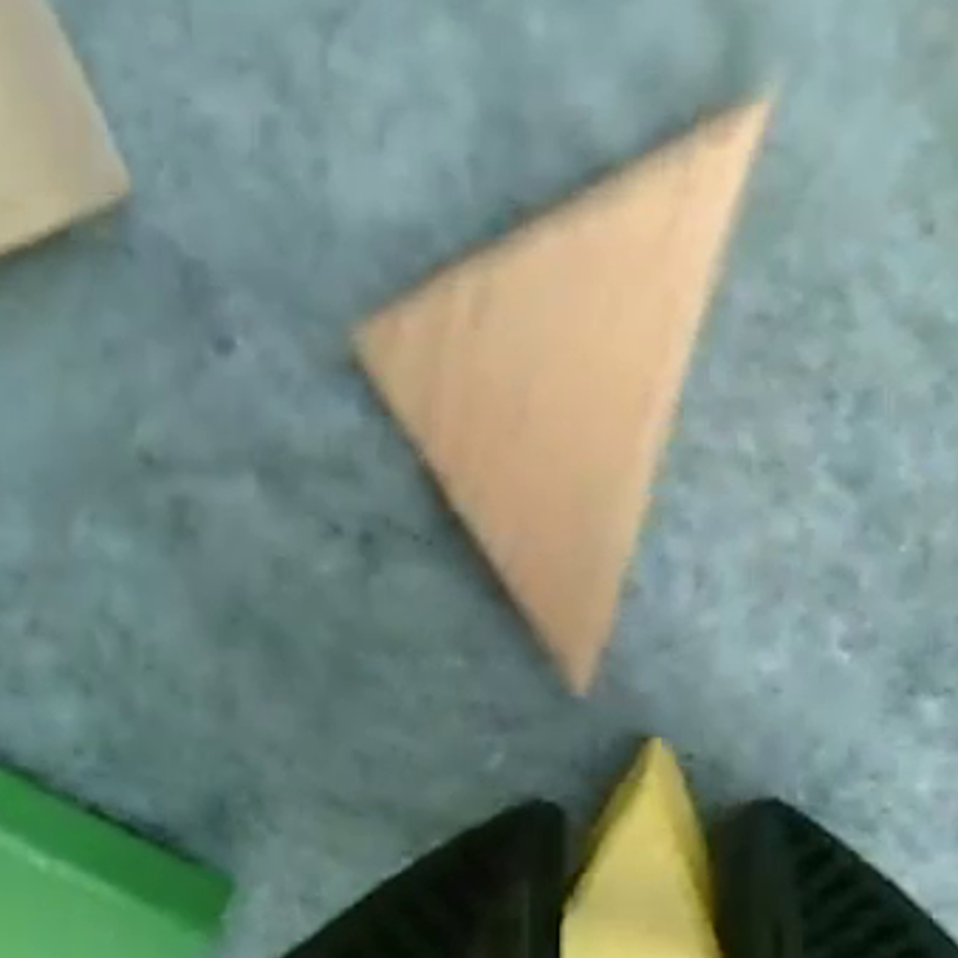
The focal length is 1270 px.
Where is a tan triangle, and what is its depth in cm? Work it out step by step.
Position in the image: (532, 363)
Endpoints: (385, 309), (677, 398)
Span in pixels = sqrt((677 - 385)**2 + (398 - 309)**2) = 305 px
Physical span ~ 2.2 cm
Depth = focal length * physical span / span in pixels = 1270 * 2.2 / 305 = 9.2 cm
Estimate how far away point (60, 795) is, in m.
0.129
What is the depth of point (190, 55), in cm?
9.3
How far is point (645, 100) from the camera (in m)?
0.090
